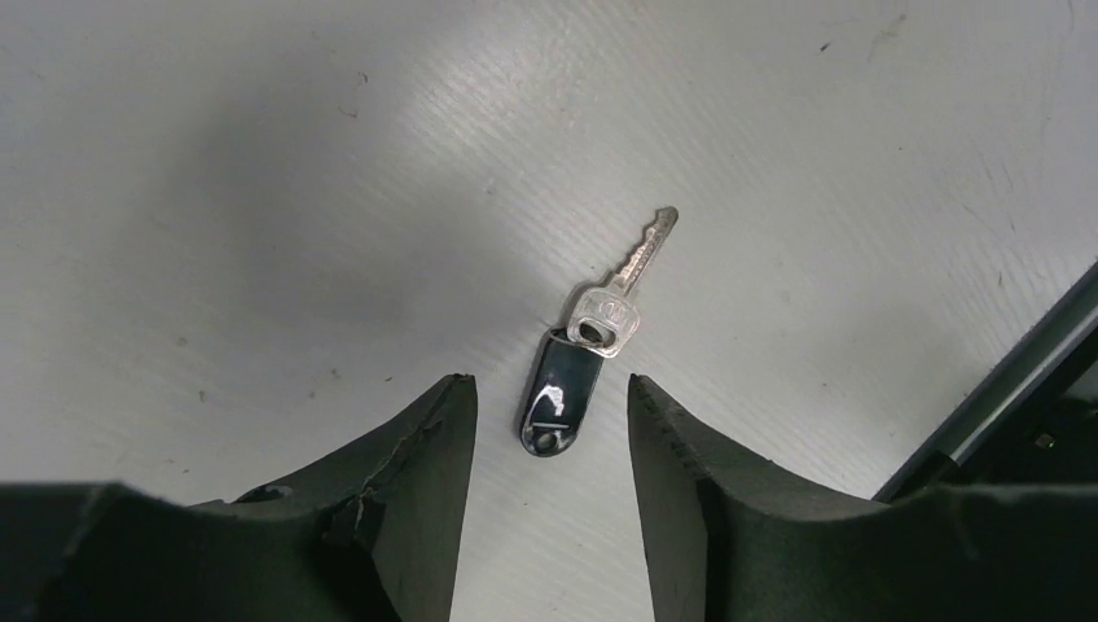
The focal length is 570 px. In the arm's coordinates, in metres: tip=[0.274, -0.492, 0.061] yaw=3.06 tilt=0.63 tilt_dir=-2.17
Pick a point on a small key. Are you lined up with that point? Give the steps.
Small key: at (604, 320)
Going straight down, the gripper lands at: (519, 344)
Gap right in the picture ≈ 0.028 m
Gap up in the picture ≈ 0.006 m
Picture right, in the arm's axes = (cos(yaw), sin(yaw)) = (cos(3.06), sin(3.06)) = (-0.997, 0.082)
Picture up, in the arm's axes = (-sin(yaw), cos(yaw)) = (-0.082, -0.997)
Move = gap right * picture right + gap up * picture up = 0.028 * (-0.997, 0.082) + 0.006 * (-0.082, -0.997) = (-0.028, -0.004) m
Target = tip + move = (0.274, -0.492) + (-0.028, -0.004) = (0.246, -0.496) m
Length of the move = sqrt((-0.028)^2 + (-0.004)^2) = 0.028 m
Lined up (within 0.02 m)? 0.028 >= 0.02, so no
